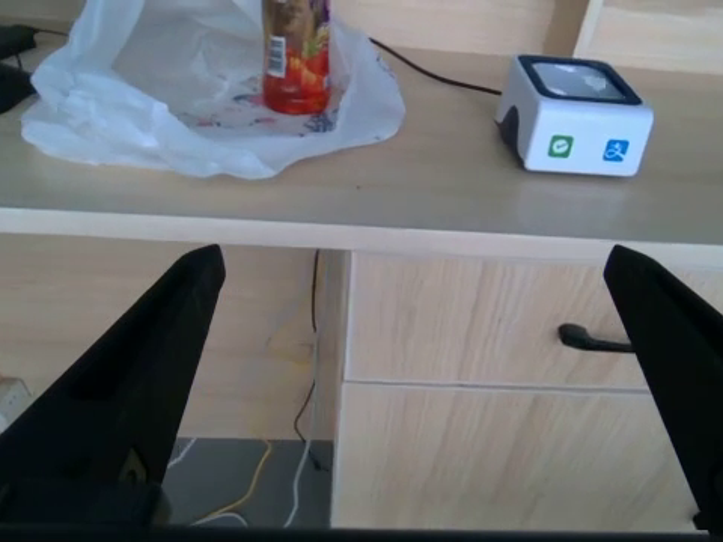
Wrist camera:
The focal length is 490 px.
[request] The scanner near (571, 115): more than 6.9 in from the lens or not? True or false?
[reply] True.
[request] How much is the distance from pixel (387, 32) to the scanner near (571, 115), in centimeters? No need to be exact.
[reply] ~43 cm.
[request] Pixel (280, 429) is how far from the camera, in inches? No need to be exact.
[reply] ~48 in.
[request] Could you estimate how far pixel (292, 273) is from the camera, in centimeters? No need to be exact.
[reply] ~93 cm.
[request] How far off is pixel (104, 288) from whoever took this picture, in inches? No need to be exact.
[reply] ~39 in.
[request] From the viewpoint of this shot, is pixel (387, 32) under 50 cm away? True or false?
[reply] False.
